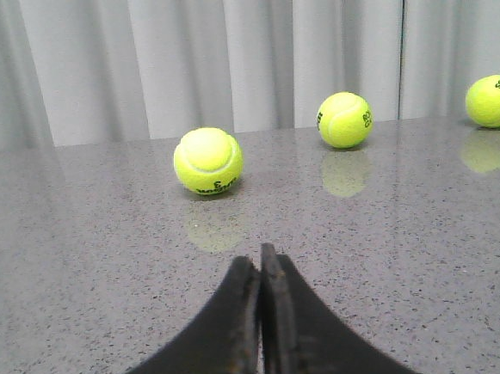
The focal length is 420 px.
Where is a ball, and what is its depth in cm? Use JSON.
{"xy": [494, 101], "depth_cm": 52.3}
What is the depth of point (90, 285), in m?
0.294
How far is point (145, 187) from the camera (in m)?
0.468
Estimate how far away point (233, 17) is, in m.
0.600
